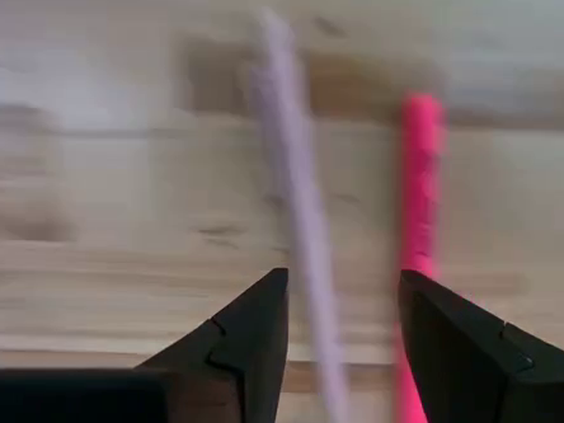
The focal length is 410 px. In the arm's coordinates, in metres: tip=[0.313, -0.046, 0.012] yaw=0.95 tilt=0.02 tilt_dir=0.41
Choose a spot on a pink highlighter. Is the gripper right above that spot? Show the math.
Pink highlighter: pixel (421, 106)
Spot straight below the gripper: (343, 247)
Error right in the image ≈ 0.021 m
Error up in the image ≈ 0.045 m
Image right, in the arm's axes = (cos(yaw), sin(yaw)) = (cos(0.95), sin(0.95)) = (0.582, 0.813)
Image up, in the arm's axes = (-sin(yaw), cos(yaw)) = (-0.813, 0.582)
Move = error right · image right + error up · image up = 0.021 · (0.582, 0.813) + 0.045 · (-0.813, 0.582) = (-0.024, 0.043) m
New position = tip + move = (0.313, -0.046) + (-0.024, 0.043) = (0.289, -0.003) m
Length of the move = √((-0.024)² + 0.043²) = 0.049 m
Lined up (within 0.02 m)? 0.049 ≥ 0.02, so no
